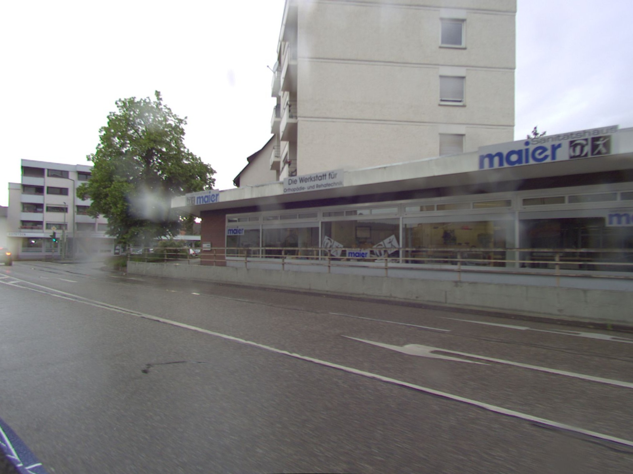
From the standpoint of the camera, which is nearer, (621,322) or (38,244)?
(621,322)

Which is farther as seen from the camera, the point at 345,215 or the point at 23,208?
the point at 23,208

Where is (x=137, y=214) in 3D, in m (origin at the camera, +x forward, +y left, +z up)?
(28.95, 13.19, 1.59)

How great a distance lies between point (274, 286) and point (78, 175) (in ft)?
213

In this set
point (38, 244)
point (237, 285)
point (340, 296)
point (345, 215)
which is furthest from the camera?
point (38, 244)

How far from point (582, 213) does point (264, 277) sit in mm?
10992

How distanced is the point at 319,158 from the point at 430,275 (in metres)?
8.01

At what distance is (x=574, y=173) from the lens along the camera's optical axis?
10.6 metres

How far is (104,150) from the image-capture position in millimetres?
32860

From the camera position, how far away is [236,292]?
1492cm

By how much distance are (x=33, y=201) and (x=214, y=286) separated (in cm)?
6049

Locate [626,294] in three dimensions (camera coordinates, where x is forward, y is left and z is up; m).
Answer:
(8.44, -6.59, -1.20)

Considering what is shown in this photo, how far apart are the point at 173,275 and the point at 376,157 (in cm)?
1216

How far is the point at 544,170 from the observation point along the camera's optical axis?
34.6 ft

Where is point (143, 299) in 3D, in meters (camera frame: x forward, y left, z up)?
(11.32, 4.97, -1.74)

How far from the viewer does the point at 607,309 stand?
28.4 feet

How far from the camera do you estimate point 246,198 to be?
57.2 feet

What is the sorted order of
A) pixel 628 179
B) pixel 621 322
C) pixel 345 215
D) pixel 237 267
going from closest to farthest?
pixel 621 322
pixel 628 179
pixel 345 215
pixel 237 267

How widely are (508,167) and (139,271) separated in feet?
68.6

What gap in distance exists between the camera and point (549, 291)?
9.34 meters

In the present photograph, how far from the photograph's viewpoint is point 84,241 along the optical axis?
62.3 metres

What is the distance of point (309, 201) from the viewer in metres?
16.9

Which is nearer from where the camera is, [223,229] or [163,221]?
[223,229]
